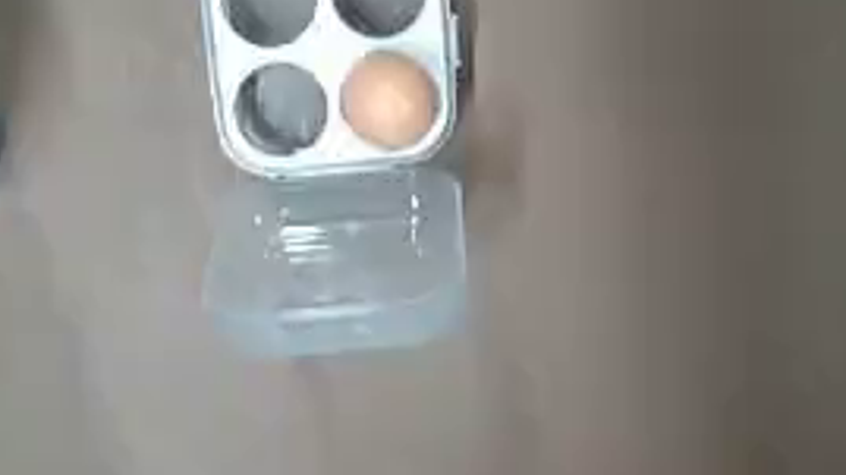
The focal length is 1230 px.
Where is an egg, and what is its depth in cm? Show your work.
Location: (391, 105)
Edges: (346, 78), (433, 122)
Apparent size = sqrt((433 - 346)^2 + (122 - 78)^2) = 97 px
True size: about 4.1 cm
Depth = focal length * true size / apparent size = 1230 * 4.1 / 97 = 52.0 cm
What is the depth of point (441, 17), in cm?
52.3
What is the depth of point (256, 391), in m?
0.600
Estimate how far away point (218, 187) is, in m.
0.571
